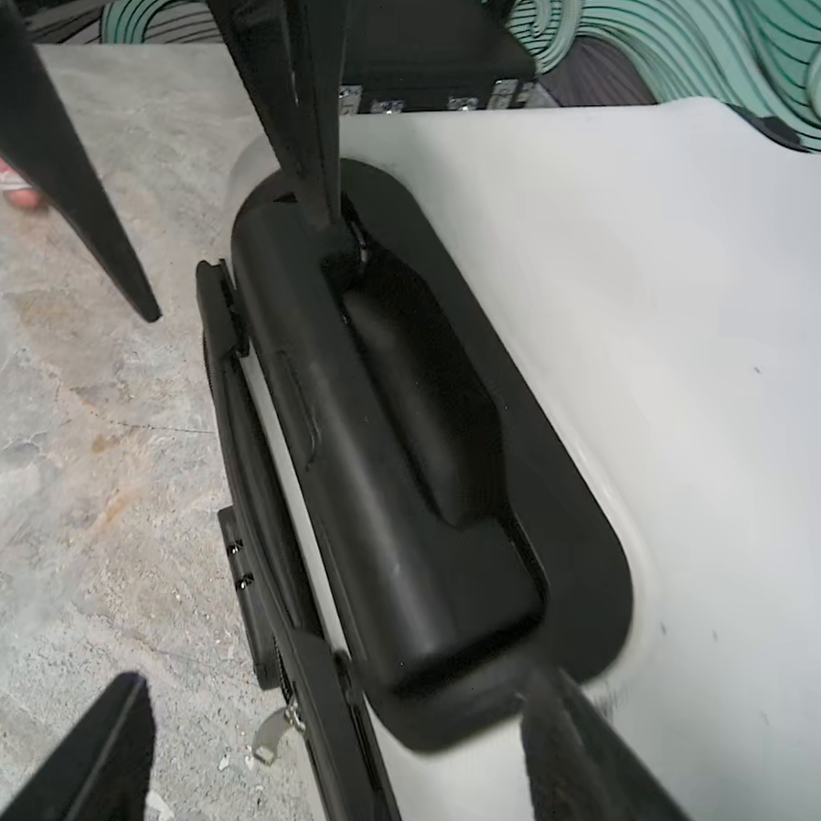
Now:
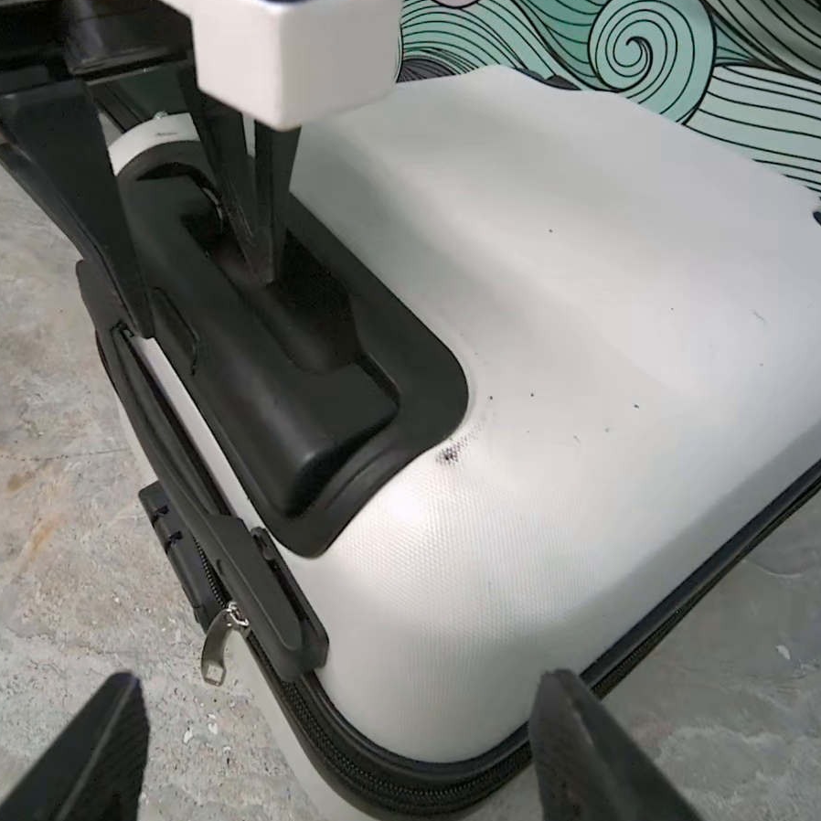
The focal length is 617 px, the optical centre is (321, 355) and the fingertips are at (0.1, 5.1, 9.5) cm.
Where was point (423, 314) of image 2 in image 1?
[587, 468]
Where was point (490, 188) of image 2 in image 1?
[685, 278]
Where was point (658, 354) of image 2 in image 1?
out of view
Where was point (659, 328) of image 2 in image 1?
out of view
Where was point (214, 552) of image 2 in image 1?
[292, 669]
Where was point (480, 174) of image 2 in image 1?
[674, 251]
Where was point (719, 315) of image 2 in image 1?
out of view
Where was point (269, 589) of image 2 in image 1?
[344, 740]
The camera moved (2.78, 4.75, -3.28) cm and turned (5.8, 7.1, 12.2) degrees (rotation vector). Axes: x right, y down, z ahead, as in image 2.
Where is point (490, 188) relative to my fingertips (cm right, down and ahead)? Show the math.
Same point in image 1: (685, 278)
Lens distortion: small
Corrected for the turn = (685, 278) rotated by (-5.8, -7.1, -12.2) degrees = (569, 281)
Shift in y = 281 − 188 = 93 px
Pixels from centre = 281 − 355 = -74 px
Depth = (focal length × move down − pixels from centre × move ahead) / shift = (617 × 4.75 − (-74) × (-3.28)) / 93 = (2930.75 − 242.72) / 93 = 2688.03 / 93 = 28.9 cm
Right of the camera ≈ 7.9 cm
Down from the camera ≈ -7.3 cm
From the fingertips = (right, down, depth) − fingertips = (7.9, -7.3, 28.9) − (0.1, 5.1, 9.5) = (7.8, -12.4, 19.4) cm
Between the fingers? no
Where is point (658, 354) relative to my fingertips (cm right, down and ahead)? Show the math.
Same point in image 1: out of view, so can't triangulate
Depth by eye ≈ 22.0 cm
Right of the camera = (x − centre x) × depth / focal length = (658 − 321) × 22.0 / 617 = 12.0 cm
Down from the camera = (y − centre y) × depth / focal length = (354 − 355) × 22.0 / 617 = 0.0 cm
From the fingertips = (right, down, depth) − fingertips = (12.0, 0.0, 22.0) − (0.1, 5.1, 9.5) = (11.9, -5.1, 12.5) cm
Between the fingers? no
